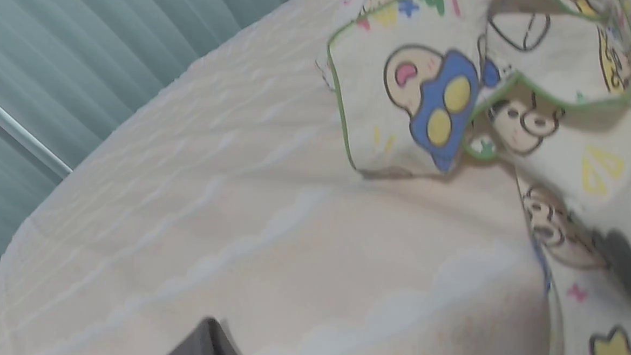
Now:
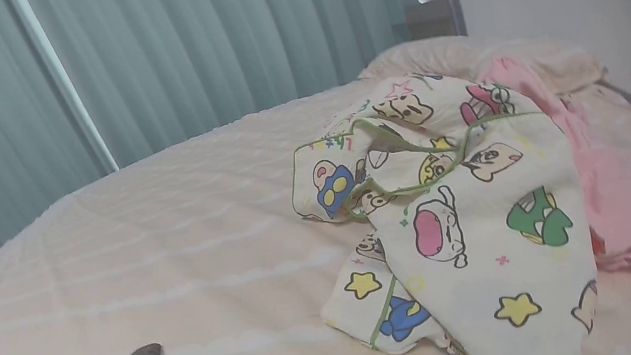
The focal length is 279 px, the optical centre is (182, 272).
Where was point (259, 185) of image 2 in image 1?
[250, 136]
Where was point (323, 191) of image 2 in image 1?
[422, 114]
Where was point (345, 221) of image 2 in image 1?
[456, 169]
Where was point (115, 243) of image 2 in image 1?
[70, 284]
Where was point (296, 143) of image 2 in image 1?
[274, 68]
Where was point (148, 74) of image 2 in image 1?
[71, 59]
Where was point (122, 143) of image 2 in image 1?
[68, 144]
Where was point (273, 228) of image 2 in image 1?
[319, 211]
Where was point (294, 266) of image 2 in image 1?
[416, 308]
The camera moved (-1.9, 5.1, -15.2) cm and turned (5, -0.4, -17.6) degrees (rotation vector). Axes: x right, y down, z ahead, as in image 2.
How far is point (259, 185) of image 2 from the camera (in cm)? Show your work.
In image 1: (250, 136)
Lens distortion: too large to triangulate
Depth by eye: about 40.1 cm
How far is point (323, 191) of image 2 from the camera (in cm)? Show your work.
In image 1: (422, 114)
Lens distortion: too large to triangulate
Depth by eye: about 23.6 cm
